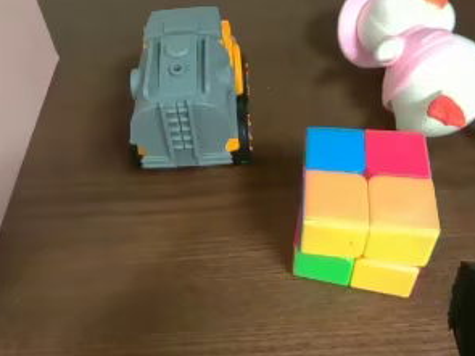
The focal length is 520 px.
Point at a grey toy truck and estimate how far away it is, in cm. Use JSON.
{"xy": [185, 91], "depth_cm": 23.5}
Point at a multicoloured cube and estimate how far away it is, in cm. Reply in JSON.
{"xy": [369, 211], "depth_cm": 19.8}
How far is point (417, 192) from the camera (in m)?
0.201
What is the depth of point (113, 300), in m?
0.239
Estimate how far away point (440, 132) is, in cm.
25.8
